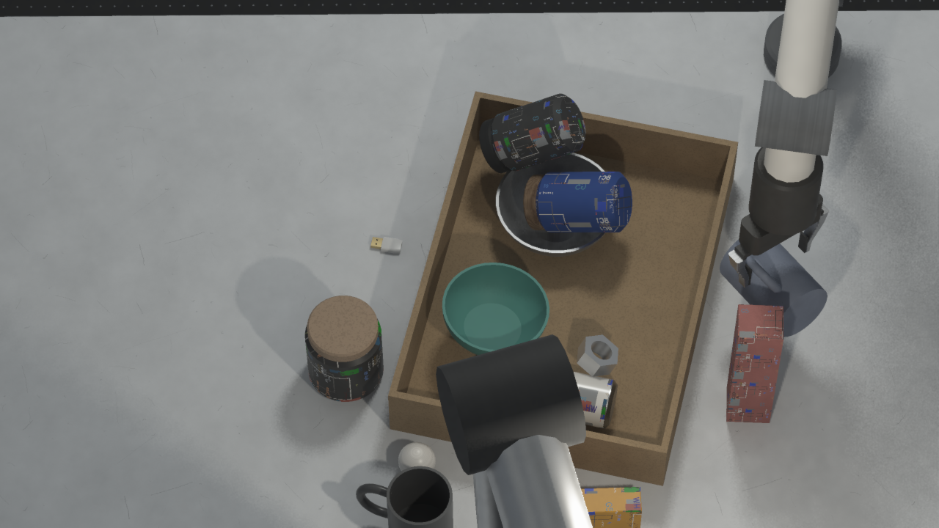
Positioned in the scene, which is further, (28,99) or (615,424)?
(28,99)

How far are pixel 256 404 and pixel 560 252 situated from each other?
14.59 inches

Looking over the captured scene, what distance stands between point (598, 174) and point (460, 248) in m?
0.188

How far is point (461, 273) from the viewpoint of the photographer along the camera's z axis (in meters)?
3.295

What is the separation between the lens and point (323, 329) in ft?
10.606

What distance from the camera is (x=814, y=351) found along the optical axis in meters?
3.332

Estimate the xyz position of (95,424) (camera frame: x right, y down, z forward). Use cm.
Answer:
(-40.3, 17.3, 329.0)

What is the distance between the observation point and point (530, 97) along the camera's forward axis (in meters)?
3.508

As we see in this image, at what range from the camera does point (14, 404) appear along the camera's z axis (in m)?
3.303

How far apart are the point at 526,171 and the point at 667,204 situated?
6.44 inches

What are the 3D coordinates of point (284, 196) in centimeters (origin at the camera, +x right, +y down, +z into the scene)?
(-20.9, -7.7, 344.0)

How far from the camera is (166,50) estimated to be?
11.630 ft

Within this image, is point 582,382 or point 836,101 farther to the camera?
point 836,101

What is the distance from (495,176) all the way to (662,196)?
189 mm

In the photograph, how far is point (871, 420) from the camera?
328.7cm

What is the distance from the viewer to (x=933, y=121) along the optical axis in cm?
348.8

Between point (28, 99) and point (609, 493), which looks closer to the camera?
point (609, 493)

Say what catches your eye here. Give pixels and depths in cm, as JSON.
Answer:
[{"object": "box", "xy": [754, 363], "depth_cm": 317.5}, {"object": "jar", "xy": [578, 202], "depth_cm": 331.3}]
